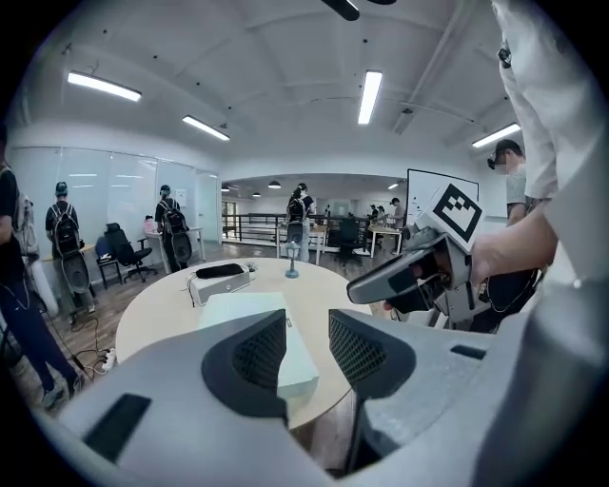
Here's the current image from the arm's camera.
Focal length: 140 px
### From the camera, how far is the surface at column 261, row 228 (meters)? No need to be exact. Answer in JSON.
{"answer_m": 4.62}

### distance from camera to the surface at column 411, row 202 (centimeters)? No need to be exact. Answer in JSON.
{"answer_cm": 150}

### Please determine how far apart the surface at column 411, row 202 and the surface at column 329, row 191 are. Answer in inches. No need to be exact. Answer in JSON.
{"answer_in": 130}

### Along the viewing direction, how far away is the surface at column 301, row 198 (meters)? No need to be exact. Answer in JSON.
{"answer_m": 2.49}

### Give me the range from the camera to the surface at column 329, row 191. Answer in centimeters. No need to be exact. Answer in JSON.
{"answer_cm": 455}

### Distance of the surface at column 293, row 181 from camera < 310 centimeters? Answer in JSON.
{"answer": false}

